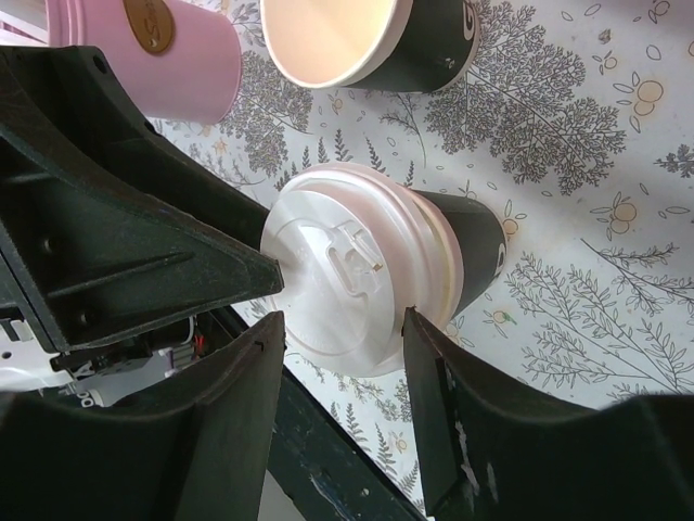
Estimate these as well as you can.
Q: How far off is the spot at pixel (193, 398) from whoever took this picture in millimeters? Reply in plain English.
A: The distance from the camera to the spot at pixel (193, 398) comes out to 74 mm.
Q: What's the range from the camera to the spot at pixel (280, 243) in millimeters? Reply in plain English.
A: Relative to the camera, the spot at pixel (280, 243) sits at a depth of 183 mm.
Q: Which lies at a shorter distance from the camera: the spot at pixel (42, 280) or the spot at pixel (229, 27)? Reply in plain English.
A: In this photo, of the spot at pixel (42, 280) and the spot at pixel (229, 27), the one closer to the camera is the spot at pixel (42, 280).
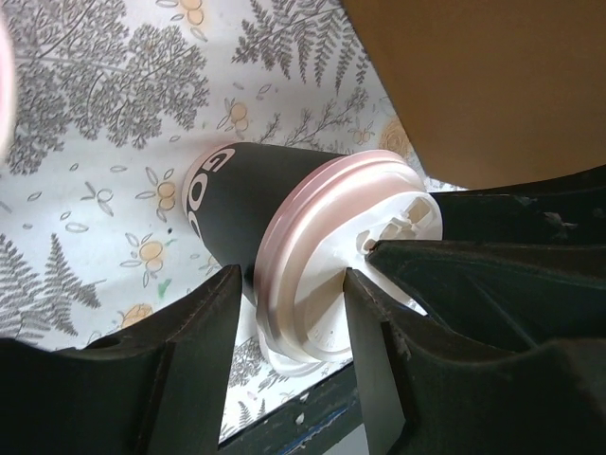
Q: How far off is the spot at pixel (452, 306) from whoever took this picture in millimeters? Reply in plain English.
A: The distance from the camera to the spot at pixel (452, 306) comes out to 144 mm.
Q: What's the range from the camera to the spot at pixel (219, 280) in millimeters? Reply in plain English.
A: Relative to the camera, the spot at pixel (219, 280) sits at a depth of 124 mm.
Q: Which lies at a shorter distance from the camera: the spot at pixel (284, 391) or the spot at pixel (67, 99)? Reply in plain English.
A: In this photo, of the spot at pixel (284, 391) and the spot at pixel (67, 99), the one closer to the camera is the spot at pixel (67, 99).
